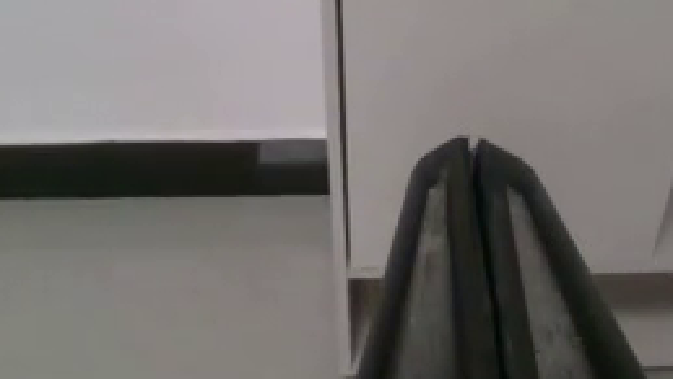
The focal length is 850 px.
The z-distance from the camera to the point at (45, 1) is 30.0 inches.
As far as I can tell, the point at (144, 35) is 30.7 inches from the camera.
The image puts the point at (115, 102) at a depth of 32.5 inches.
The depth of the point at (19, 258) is 32.8 inches.
